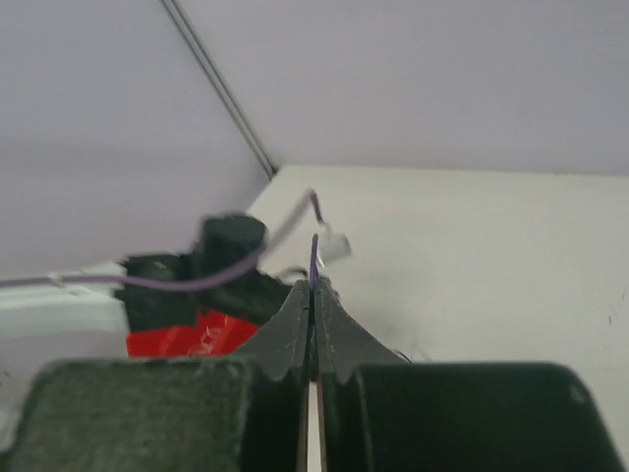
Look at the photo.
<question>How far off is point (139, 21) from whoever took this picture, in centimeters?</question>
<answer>Approximately 82.0 cm.</answer>
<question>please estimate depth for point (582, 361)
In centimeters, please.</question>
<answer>Approximately 48.3 cm.</answer>
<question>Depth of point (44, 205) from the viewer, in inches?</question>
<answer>Approximately 29.1 in.</answer>
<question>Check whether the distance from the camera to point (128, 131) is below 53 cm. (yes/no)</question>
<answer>No.</answer>
